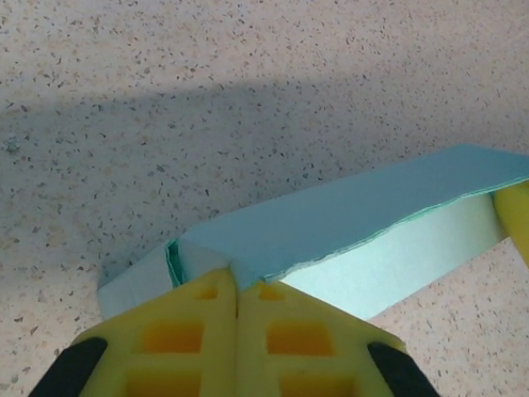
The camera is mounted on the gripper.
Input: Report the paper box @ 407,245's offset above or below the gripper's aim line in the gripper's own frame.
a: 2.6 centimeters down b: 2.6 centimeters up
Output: a: 2.6 centimeters down
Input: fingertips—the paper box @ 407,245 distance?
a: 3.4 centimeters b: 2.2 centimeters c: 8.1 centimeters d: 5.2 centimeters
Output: c: 8.1 centimeters
